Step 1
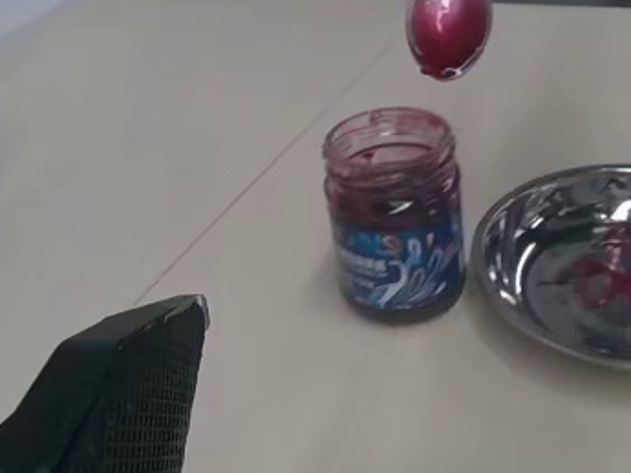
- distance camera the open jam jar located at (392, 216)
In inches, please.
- 11.2 inches
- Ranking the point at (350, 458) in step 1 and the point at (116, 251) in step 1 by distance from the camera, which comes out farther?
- The point at (116, 251) in step 1
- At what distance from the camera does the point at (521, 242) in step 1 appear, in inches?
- 13.2 inches
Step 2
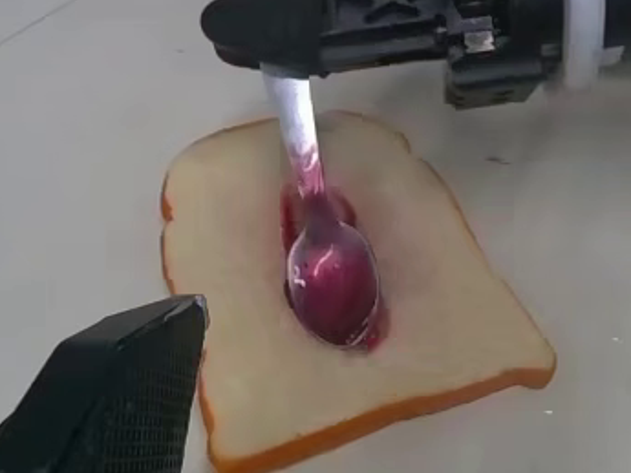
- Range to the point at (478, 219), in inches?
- 10.6 inches
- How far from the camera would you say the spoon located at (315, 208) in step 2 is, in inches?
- 9.5 inches
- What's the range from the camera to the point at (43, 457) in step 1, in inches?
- 2.5 inches
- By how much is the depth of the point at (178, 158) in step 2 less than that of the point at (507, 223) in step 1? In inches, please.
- 2.0 inches
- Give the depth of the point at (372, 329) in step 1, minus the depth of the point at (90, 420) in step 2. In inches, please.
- 9.9 inches
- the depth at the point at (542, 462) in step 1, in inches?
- 9.7 inches
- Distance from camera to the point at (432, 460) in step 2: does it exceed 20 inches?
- No
